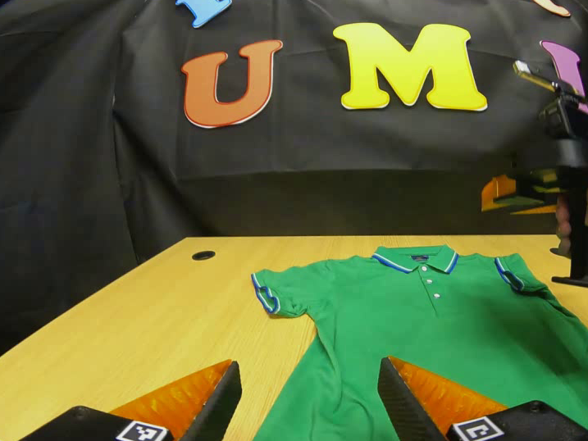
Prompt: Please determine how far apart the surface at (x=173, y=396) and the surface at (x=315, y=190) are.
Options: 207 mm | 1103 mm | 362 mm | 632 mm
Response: 632 mm

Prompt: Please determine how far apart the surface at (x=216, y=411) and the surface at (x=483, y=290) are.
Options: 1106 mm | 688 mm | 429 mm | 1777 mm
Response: 429 mm

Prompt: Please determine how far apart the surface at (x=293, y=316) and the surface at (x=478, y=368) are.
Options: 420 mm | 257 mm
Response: 257 mm

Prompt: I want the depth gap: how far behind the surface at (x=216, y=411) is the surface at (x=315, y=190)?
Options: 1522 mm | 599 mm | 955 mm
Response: 599 mm

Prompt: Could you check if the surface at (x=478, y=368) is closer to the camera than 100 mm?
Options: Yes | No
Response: No

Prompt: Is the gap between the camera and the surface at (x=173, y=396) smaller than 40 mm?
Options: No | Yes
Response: No

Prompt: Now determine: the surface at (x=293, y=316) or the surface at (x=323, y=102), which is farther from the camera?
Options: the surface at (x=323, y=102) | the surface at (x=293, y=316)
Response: the surface at (x=323, y=102)

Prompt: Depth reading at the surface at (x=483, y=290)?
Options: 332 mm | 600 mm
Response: 332 mm

